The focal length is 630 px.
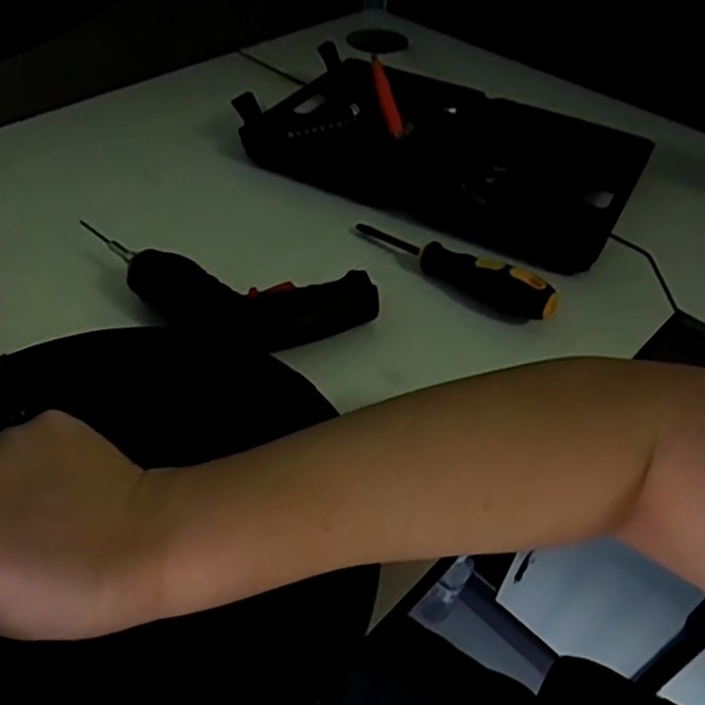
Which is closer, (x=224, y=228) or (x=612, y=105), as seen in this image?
(x=224, y=228)

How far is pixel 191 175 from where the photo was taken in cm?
59.3

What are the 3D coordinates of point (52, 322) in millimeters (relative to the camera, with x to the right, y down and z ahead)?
(-207, -20, 433)

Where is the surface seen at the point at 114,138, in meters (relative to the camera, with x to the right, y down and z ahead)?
(-0.253, -0.227, 0.667)

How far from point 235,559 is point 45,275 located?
1.108 ft

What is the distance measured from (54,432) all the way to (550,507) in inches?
7.71

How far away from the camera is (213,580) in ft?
0.748

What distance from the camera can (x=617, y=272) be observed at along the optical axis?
0.494m

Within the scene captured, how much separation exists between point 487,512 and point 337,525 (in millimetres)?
59

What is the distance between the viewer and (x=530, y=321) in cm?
44.9

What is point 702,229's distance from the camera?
73.4 centimetres

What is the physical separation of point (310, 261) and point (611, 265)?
0.783 ft

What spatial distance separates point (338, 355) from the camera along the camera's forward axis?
0.433 meters

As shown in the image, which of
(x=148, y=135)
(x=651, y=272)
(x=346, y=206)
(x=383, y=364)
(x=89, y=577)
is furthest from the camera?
(x=148, y=135)

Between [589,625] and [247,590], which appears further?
[589,625]

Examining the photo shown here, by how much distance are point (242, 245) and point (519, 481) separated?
36.1 centimetres

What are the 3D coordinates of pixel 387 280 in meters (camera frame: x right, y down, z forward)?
(0.027, -0.056, 0.488)

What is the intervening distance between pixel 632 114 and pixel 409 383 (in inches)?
18.62

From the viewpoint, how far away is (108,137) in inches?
26.44

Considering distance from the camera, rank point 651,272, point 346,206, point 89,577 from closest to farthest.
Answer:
1. point 89,577
2. point 651,272
3. point 346,206

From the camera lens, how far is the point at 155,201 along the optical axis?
0.567 metres

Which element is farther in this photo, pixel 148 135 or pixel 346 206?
pixel 148 135

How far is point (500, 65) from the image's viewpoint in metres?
0.826
